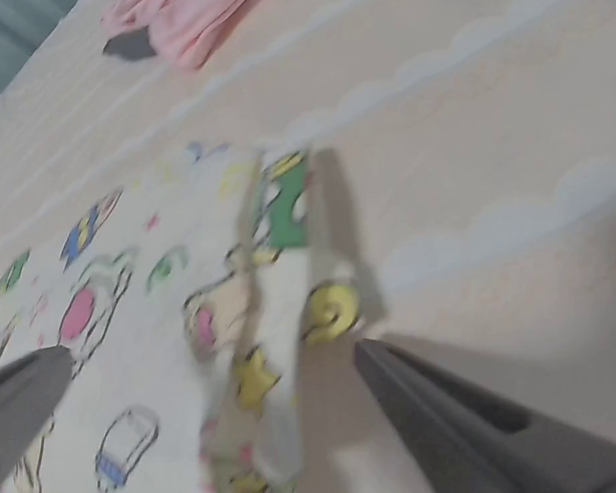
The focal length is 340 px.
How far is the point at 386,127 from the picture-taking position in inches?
5.56

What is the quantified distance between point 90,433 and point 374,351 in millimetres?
111

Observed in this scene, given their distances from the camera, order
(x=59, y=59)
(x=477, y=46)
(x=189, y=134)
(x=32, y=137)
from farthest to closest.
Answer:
(x=59, y=59) → (x=32, y=137) → (x=189, y=134) → (x=477, y=46)

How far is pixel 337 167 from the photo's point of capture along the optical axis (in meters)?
0.146

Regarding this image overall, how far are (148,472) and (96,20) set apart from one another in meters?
0.749

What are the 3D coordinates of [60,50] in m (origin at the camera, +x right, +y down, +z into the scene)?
(-0.577, -0.464, 0.592)

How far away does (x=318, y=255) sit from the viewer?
12.1cm

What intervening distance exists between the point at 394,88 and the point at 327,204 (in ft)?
0.197

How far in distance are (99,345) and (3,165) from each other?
1.968 feet

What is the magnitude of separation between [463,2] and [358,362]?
0.530 feet

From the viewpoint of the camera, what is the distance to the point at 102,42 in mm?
400

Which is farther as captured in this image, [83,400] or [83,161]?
[83,161]

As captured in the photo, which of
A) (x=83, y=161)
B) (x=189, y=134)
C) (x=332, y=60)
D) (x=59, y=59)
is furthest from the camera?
(x=59, y=59)

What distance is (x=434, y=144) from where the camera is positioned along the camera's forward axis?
0.130 metres

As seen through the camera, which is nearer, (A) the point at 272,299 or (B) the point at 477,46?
(A) the point at 272,299

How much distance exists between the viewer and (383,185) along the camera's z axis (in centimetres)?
13.4

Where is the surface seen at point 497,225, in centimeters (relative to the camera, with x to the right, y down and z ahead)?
(6.2, -0.5, 11.2)

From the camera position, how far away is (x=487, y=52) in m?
0.129

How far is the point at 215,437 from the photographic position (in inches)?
3.66

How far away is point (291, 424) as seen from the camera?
97mm

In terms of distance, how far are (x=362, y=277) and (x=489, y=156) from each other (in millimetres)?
62

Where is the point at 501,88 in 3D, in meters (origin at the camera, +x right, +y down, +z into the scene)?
(0.078, -0.056, 0.123)

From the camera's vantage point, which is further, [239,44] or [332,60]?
[239,44]
